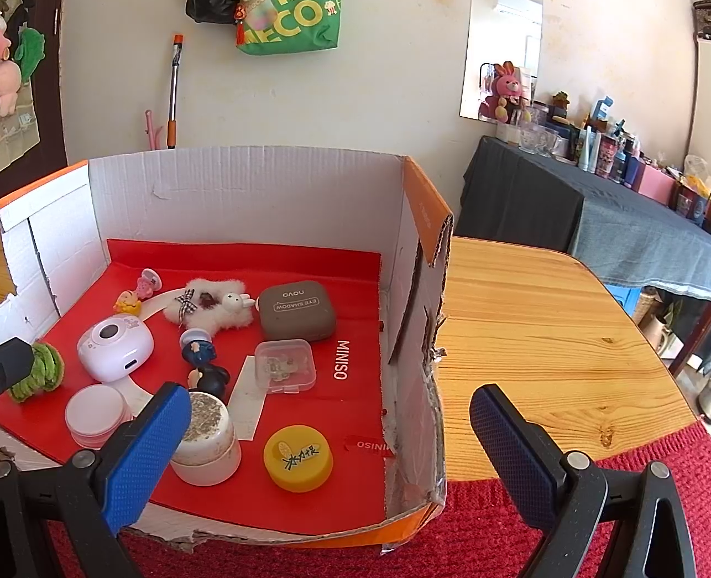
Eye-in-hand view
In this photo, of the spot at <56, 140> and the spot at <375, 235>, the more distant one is the spot at <56, 140>.
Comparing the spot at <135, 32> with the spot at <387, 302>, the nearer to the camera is the spot at <387, 302>.
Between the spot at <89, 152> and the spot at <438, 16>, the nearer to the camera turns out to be the spot at <438, 16>.
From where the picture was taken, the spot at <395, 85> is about 1032 mm away.
